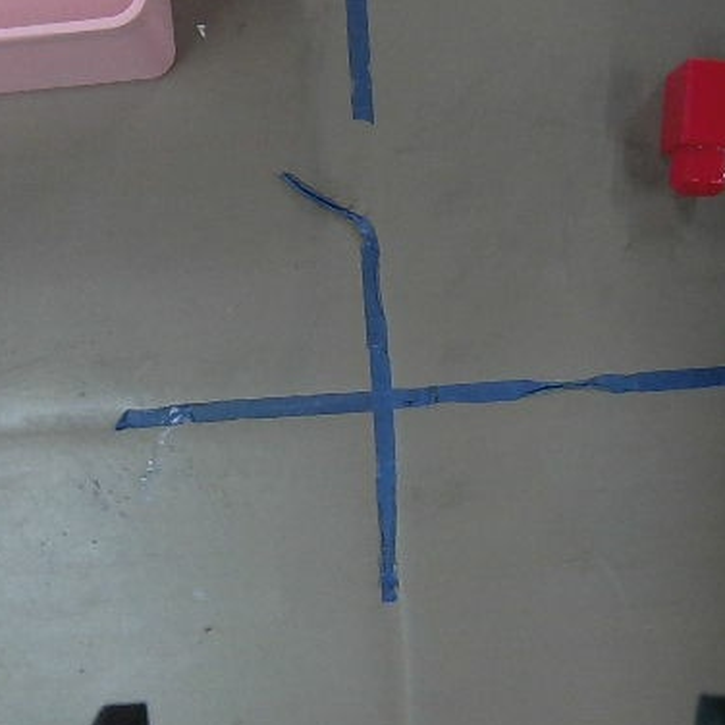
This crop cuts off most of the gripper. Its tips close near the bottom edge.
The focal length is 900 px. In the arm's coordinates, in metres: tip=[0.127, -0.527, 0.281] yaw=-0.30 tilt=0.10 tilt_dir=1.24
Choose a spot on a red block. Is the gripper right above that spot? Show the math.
Red block: pixel (708, 93)
Where the gripper would land: (376, 505)
Error right in the image ≈ 0.151 m
Error up in the image ≈ 0.187 m
Image right, in the arm's axes = (cos(yaw), sin(yaw)) = (cos(-0.30), sin(-0.30)) = (0.955, -0.296)
Image up, in the arm's axes = (-sin(yaw), cos(yaw)) = (0.296, 0.955)
Move = error right × image right + error up × image up = 0.151 × (0.955, -0.296) + 0.187 × (0.296, 0.955) = (0.200, 0.134) m
Goal = tip + move = (0.127, -0.527) + (0.200, 0.134) = (0.327, -0.393) m
Length of the move = √(0.200² + 0.134²) = 0.241 m
Lined up (within 0.02 m)? 0.241 ≥ 0.02, so no
